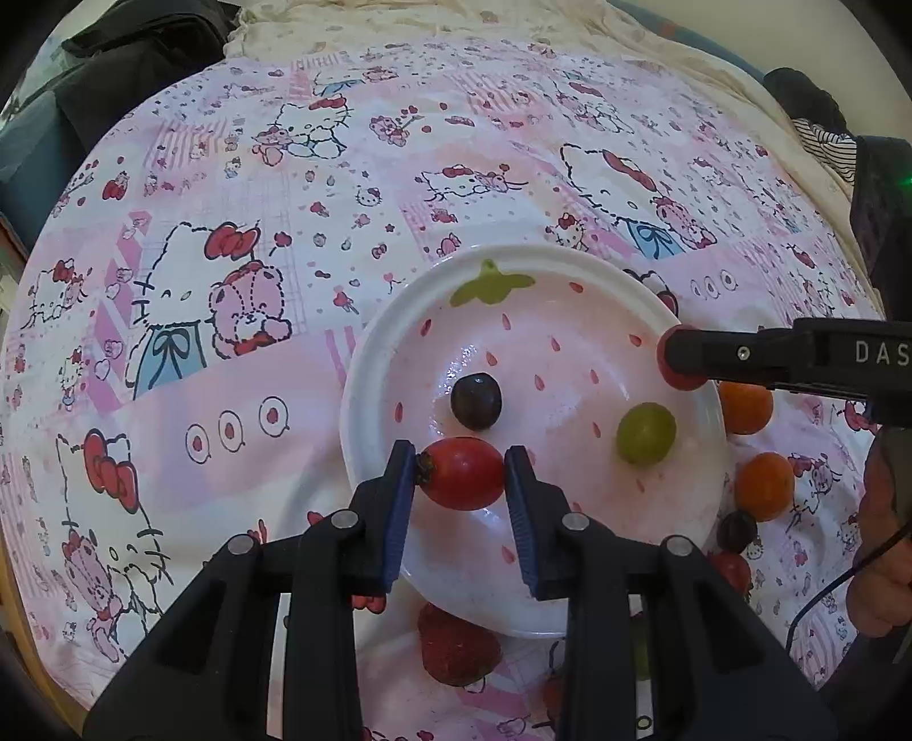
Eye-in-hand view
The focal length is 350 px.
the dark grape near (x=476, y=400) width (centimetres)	2.4
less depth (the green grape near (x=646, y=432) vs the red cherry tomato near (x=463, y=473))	red cherry tomato
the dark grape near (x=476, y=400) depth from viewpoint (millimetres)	156
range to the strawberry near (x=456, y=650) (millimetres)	99
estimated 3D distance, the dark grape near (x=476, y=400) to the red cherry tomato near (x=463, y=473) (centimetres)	4.9
